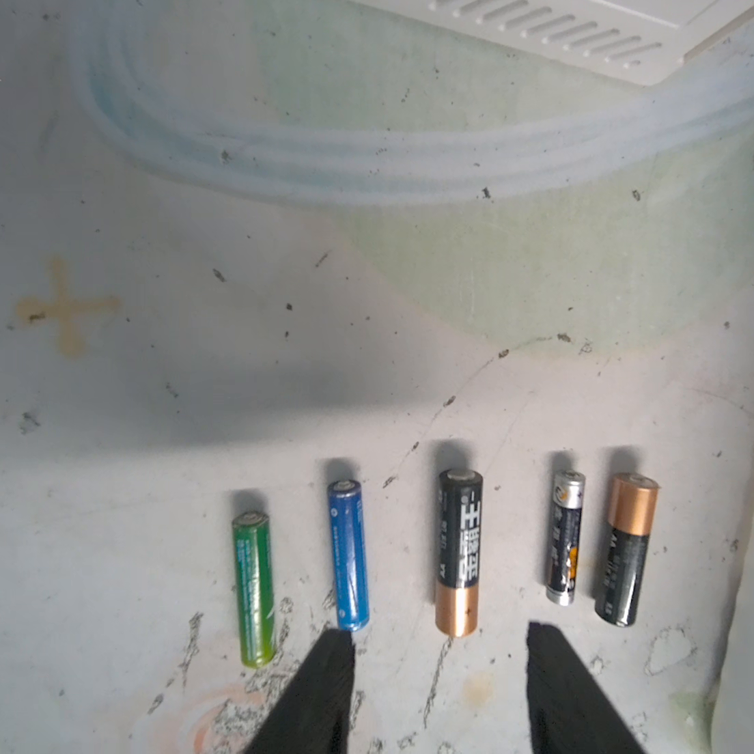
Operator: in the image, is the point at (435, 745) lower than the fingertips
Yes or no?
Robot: yes
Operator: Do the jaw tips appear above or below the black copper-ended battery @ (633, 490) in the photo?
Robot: below
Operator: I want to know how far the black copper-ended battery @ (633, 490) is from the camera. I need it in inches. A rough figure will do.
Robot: 6 inches
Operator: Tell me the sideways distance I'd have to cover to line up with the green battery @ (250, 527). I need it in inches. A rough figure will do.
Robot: left by 2 inches
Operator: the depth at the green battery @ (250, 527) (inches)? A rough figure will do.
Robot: 5 inches
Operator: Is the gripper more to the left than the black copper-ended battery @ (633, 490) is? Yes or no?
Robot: yes
